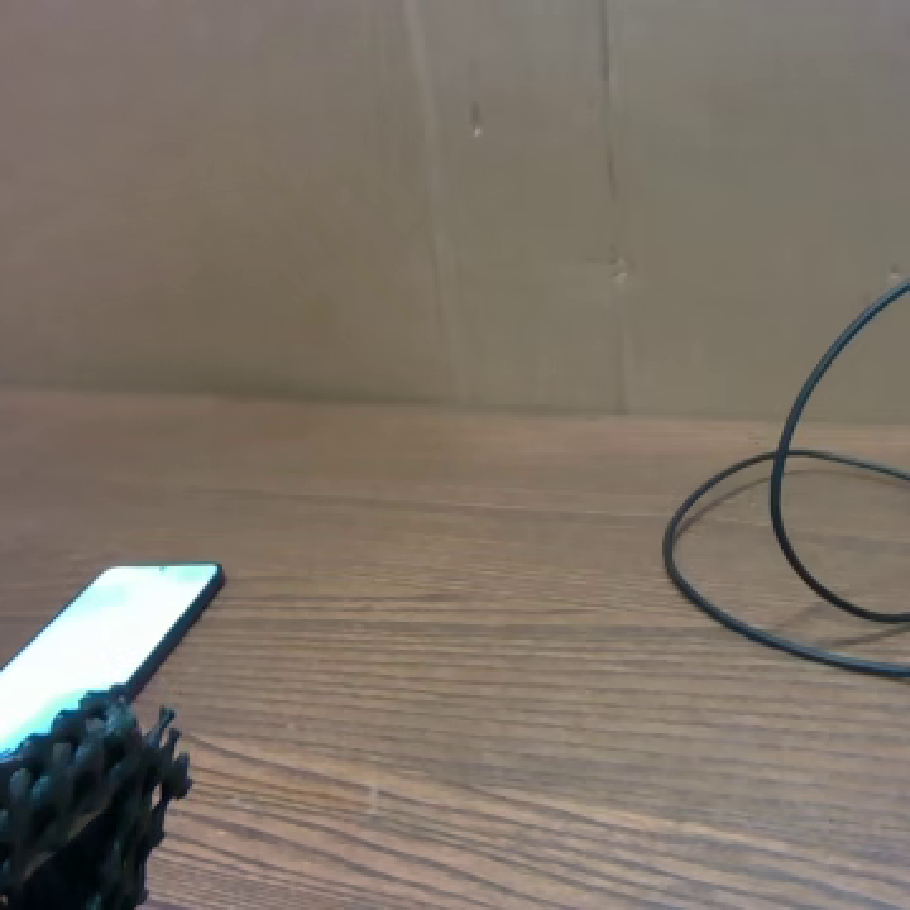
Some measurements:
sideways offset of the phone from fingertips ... Left 24 cm.
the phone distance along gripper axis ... 26 cm.
